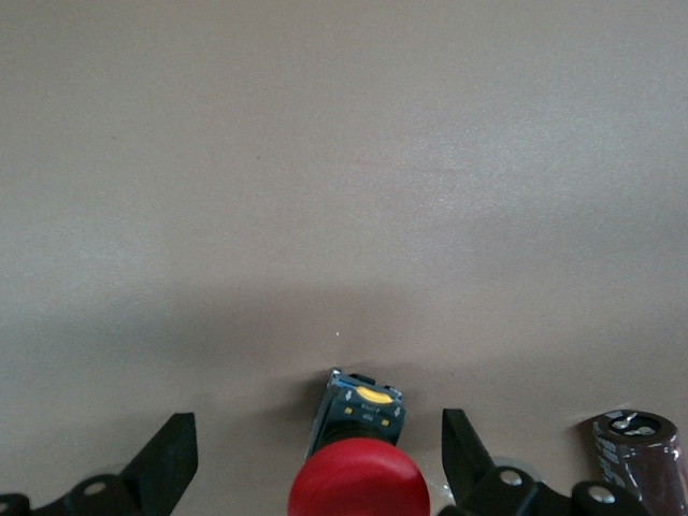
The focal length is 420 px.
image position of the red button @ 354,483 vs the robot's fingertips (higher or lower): lower
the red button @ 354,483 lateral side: right
